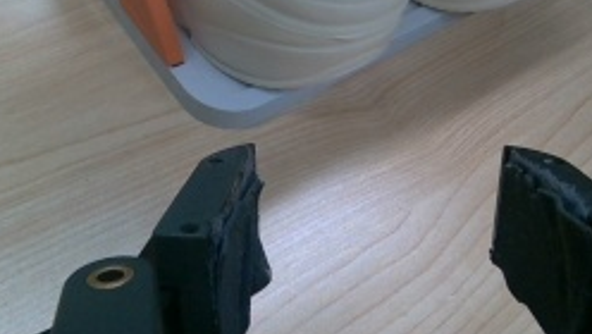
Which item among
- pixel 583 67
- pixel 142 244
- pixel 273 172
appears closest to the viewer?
pixel 142 244

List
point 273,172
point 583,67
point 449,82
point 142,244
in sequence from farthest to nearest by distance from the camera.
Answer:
point 583,67 > point 449,82 > point 273,172 > point 142,244

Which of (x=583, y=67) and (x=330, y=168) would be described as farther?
(x=583, y=67)

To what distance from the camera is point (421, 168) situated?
0.216 meters

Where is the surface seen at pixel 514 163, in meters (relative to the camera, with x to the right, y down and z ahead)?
(0.041, -0.001, 0.096)

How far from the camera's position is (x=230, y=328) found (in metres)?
0.084

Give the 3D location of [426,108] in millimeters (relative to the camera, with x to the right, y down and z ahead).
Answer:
(59, -26, 232)

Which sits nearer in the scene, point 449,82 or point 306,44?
point 306,44

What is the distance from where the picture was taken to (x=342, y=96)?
22.6 centimetres

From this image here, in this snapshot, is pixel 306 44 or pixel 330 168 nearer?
pixel 306 44

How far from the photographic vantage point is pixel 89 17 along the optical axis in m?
0.220

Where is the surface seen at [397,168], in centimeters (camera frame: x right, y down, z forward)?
(4.2, 0.1, 21.4)

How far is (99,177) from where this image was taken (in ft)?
0.612

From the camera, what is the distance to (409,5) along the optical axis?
0.814 feet

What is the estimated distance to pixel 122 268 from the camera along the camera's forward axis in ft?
0.243

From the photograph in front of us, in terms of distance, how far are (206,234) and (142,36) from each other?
15.4 cm

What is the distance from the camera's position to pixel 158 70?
208 millimetres

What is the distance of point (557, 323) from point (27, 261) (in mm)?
154

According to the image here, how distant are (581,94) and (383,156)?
0.123 meters

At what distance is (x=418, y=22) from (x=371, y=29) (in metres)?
0.069

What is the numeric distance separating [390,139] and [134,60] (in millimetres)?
110

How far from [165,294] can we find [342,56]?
132 mm

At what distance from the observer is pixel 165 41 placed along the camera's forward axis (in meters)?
0.196
